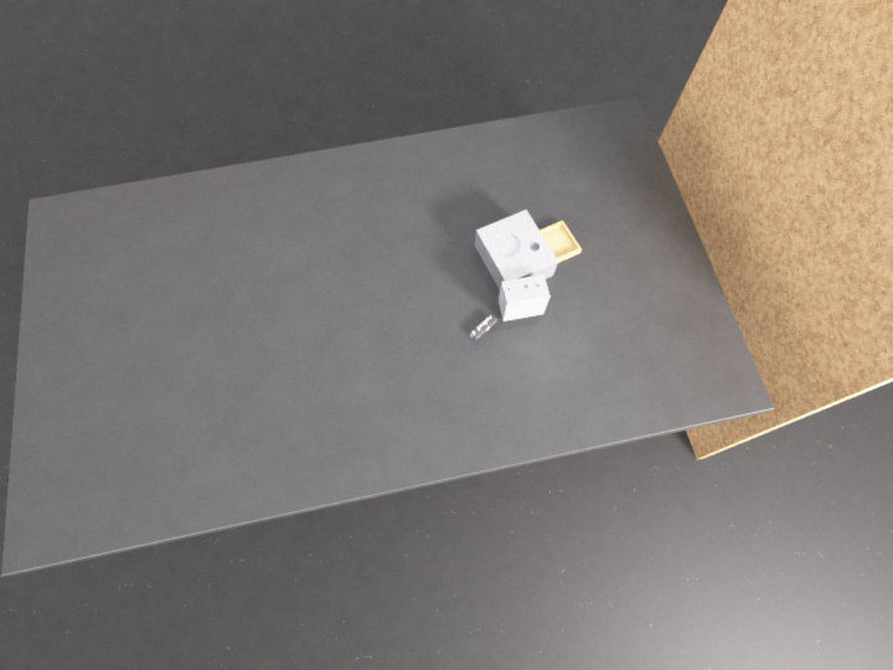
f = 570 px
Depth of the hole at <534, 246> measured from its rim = 15 millimeters
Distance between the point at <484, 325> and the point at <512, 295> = 85 millimeters
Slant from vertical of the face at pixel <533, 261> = 90 degrees
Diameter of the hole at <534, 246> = 20 millimeters
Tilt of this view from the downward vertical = 22 degrees
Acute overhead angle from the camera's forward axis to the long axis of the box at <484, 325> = 47 degrees
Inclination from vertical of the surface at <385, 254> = 90 degrees
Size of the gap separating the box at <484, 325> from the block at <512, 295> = 13 millimeters
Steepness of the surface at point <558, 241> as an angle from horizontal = 0 degrees
